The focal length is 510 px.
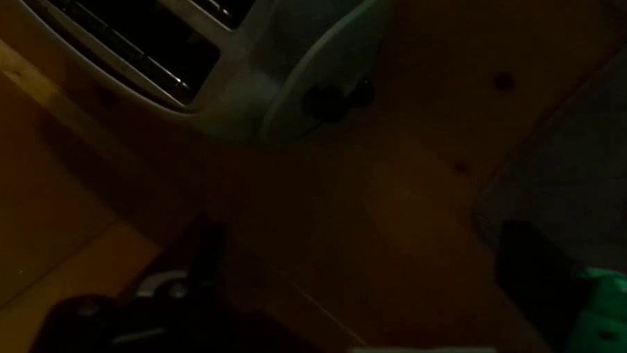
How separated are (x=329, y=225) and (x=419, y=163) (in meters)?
0.10

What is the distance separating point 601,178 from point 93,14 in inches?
15.30

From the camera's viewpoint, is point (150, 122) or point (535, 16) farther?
point (150, 122)

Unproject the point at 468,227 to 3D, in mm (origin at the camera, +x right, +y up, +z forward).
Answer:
(133, -44, 455)

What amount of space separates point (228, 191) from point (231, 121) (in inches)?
8.46

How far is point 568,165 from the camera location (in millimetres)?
421

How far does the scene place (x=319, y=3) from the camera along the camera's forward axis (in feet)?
0.86

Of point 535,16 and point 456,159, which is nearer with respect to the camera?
point 535,16

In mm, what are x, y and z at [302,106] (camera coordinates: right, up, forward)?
(-6, 40, 289)

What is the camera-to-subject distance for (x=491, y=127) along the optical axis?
0.43 m

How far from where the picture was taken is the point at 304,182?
18.48 inches

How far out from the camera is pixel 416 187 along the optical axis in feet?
1.48

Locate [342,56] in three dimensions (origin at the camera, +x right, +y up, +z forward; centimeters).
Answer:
(1.6, 6.7, 28.7)

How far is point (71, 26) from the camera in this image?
0.28 m

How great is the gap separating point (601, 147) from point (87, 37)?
37.7cm

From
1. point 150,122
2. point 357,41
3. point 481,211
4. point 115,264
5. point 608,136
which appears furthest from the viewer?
point 150,122

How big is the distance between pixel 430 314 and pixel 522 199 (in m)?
0.14

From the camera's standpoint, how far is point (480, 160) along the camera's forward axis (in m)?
0.44

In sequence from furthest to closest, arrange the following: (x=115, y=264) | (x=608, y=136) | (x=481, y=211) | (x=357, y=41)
(x=481, y=211) > (x=608, y=136) > (x=115, y=264) > (x=357, y=41)

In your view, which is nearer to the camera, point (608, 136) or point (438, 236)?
point (608, 136)

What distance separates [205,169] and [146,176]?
0.06m

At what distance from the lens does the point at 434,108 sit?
0.43 metres

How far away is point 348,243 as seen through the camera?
48.0cm
